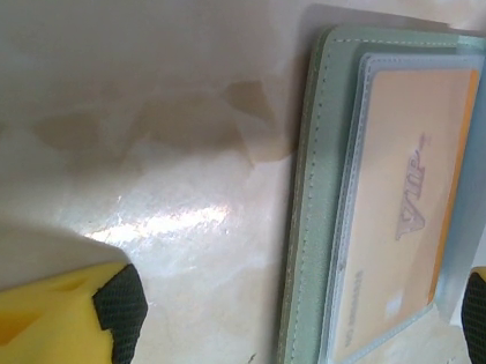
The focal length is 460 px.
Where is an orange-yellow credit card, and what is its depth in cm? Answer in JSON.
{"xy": [415, 99], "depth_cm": 12.6}
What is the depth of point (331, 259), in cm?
12.2
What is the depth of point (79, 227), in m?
0.084
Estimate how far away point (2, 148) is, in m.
0.073
